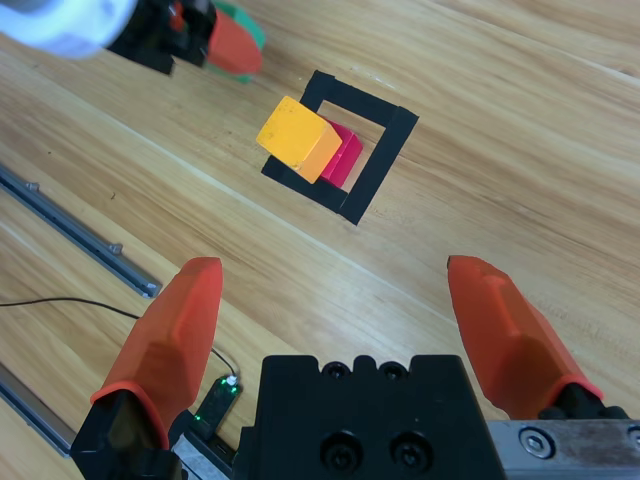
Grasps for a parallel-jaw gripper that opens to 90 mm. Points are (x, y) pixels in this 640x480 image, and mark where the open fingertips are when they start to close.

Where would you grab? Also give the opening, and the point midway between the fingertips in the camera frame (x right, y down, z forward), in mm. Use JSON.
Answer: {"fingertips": [[280, 190], [328, 97]], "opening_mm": 77, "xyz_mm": [-12, -77, 292]}

